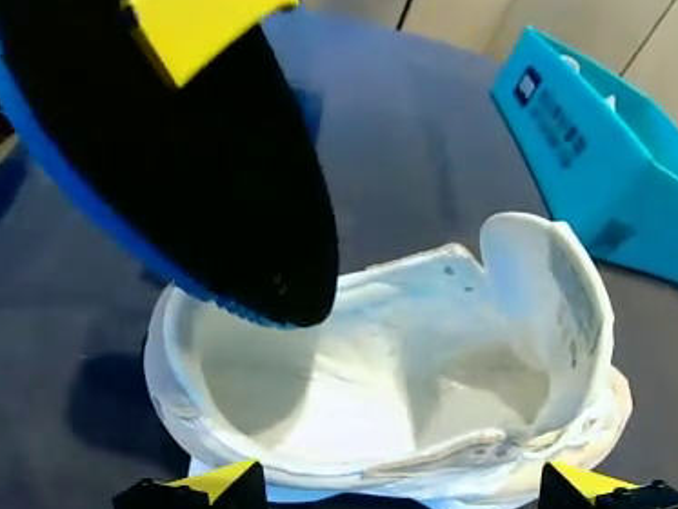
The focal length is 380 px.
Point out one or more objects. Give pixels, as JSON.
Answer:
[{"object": "insole", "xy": [160, 155]}]

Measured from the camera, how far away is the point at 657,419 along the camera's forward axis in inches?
9.52

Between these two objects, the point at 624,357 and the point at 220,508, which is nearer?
the point at 220,508

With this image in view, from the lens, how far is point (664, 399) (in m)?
0.258

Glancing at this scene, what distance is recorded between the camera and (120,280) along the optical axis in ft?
0.799

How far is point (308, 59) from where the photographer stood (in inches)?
20.27

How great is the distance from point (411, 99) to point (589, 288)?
45.8 centimetres

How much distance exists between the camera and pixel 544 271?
11.2cm

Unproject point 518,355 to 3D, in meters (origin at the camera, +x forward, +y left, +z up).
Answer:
(0.149, -0.078, -0.042)

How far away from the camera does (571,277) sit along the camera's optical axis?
0.098 m

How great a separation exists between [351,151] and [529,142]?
248mm

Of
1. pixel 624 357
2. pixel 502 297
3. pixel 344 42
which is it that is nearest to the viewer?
pixel 502 297

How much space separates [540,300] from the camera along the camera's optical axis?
121 mm

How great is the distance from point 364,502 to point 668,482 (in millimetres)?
287

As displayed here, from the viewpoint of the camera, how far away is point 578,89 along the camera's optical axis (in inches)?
13.94

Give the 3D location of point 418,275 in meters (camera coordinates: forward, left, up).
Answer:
(0.154, -0.032, -0.008)

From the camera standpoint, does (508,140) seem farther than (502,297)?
Yes
